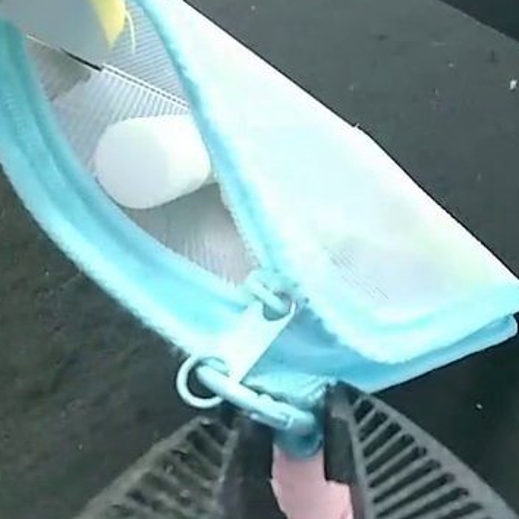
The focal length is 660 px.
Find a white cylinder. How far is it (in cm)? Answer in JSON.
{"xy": [151, 163], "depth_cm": 16.0}
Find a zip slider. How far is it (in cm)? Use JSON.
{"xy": [266, 299], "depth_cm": 13.4}
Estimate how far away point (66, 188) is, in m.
0.137
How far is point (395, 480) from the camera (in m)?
0.098
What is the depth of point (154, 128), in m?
0.163
